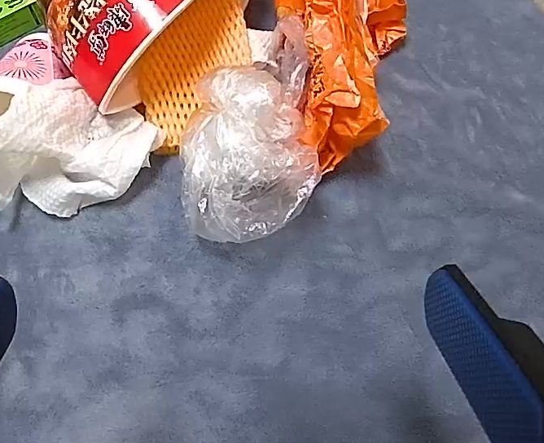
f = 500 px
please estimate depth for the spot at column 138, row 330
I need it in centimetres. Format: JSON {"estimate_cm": 24.2}
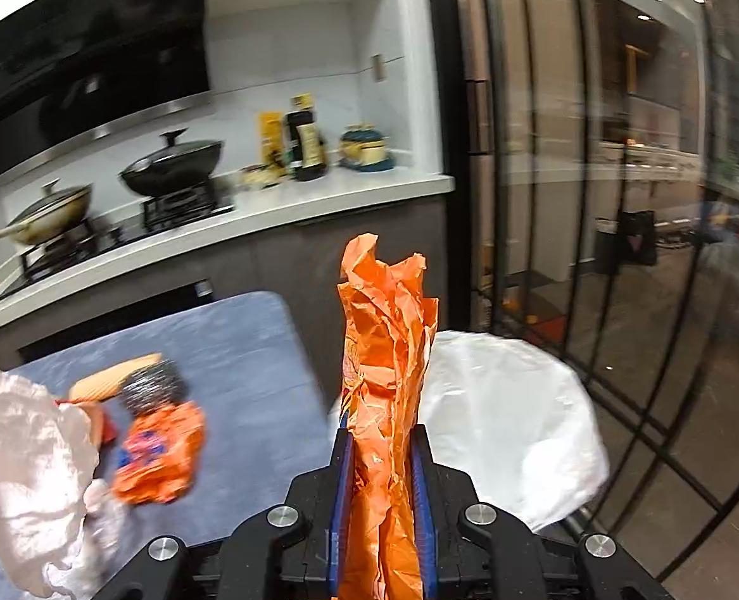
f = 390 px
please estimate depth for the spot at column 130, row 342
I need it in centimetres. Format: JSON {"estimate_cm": 53.0}
